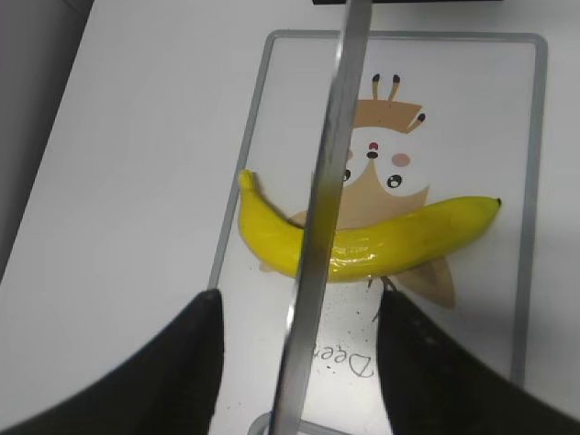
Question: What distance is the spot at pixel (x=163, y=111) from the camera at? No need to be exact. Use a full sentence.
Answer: The spot at pixel (x=163, y=111) lies at roughly 41 centimetres from the camera.

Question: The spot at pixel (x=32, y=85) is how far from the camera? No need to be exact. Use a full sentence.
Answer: The depth at the spot at pixel (x=32, y=85) is 43 centimetres.

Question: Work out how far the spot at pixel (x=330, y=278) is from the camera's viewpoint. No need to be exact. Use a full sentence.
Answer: From where the picture was taken, the spot at pixel (x=330, y=278) is about 30 centimetres away.

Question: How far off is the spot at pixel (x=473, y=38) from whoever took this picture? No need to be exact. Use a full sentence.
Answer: Seen from the camera, the spot at pixel (x=473, y=38) lies at a depth of 34 centimetres.

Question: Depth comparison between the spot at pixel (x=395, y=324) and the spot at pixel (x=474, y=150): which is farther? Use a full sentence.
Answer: Checking the spot at pixel (x=395, y=324) against the spot at pixel (x=474, y=150), the farther from the camera turns out to be the spot at pixel (x=474, y=150).

